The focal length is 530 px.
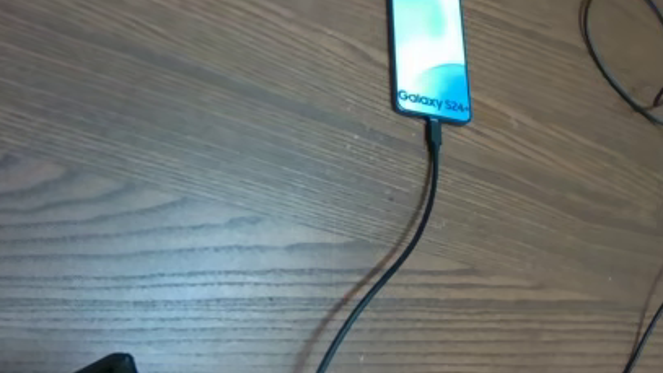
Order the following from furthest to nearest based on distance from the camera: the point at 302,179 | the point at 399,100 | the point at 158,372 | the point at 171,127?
the point at 399,100, the point at 302,179, the point at 171,127, the point at 158,372

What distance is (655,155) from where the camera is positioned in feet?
1.842

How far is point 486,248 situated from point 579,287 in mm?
110

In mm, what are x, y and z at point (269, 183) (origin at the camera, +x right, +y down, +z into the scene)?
(-41, -2, 368)

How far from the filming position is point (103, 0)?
36.0 centimetres

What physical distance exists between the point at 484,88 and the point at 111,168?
31.8cm

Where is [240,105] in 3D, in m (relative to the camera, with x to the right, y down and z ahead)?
(-0.061, -0.056, 0.377)

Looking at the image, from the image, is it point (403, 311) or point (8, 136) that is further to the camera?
point (403, 311)

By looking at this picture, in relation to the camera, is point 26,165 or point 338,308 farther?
point 338,308

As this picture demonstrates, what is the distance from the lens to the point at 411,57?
443 millimetres

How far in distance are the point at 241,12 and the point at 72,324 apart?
23.6 cm

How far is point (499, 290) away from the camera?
421 millimetres

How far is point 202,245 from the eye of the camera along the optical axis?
34.0 cm

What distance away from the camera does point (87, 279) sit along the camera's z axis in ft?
1.017

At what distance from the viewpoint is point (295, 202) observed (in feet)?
1.221

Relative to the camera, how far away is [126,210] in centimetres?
32.9

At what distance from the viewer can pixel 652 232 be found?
1.712ft

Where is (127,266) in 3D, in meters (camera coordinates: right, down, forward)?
(-0.116, 0.046, 0.320)

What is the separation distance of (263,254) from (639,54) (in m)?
0.527

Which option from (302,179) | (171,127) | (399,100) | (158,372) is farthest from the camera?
(399,100)

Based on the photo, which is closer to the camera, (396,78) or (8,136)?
(8,136)

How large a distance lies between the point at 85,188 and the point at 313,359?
6.78 inches
